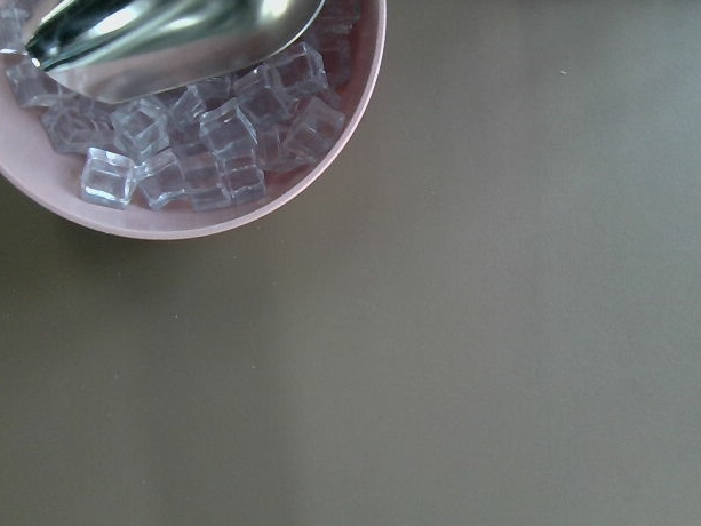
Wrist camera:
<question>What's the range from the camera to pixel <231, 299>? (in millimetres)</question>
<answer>Approximately 334 mm.</answer>
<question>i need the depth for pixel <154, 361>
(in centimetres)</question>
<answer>Approximately 33.6 cm.</answer>
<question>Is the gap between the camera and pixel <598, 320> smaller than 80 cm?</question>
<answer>Yes.</answer>
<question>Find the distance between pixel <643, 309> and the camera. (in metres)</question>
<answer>Approximately 0.337 m.</answer>
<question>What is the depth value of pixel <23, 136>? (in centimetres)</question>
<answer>Approximately 26.2 cm.</answer>
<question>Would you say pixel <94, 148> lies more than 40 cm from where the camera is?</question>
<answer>No.</answer>
